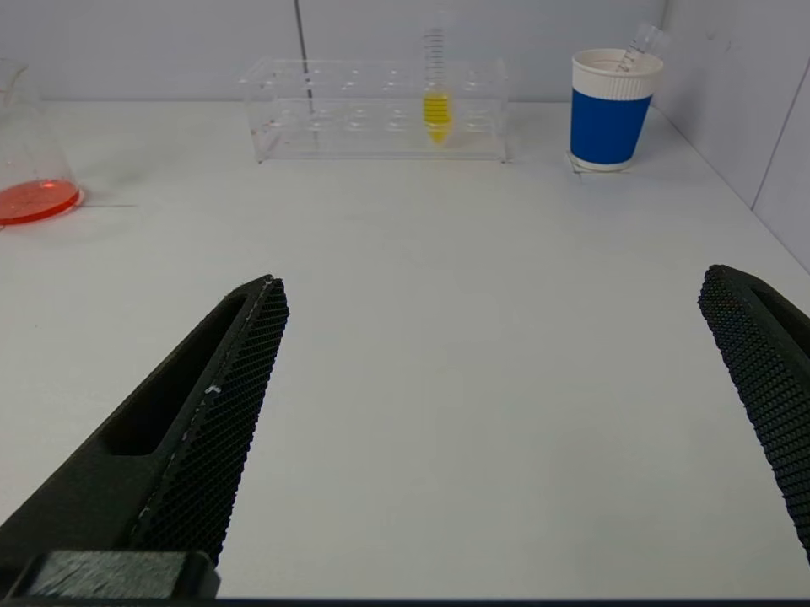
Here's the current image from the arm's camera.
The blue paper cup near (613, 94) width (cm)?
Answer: approx. 6.3 cm
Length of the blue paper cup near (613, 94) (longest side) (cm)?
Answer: approx. 10.9 cm
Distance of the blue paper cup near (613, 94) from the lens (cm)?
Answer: approx. 45.4 cm
